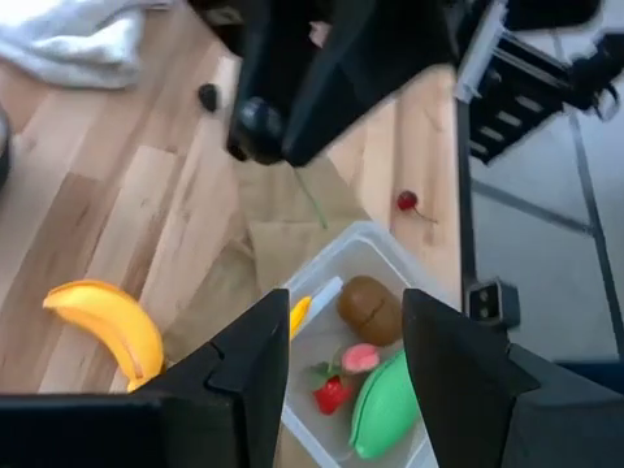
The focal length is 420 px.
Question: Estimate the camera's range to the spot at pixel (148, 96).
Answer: 0.417 metres

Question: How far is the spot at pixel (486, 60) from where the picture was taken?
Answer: 0.605 metres

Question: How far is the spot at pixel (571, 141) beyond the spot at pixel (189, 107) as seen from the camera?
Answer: 2.005 metres

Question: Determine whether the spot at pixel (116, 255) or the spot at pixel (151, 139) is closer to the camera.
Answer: The spot at pixel (116, 255)

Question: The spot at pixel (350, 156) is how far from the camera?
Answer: 0.486 metres

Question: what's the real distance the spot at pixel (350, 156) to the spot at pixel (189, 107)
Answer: 0.183 metres

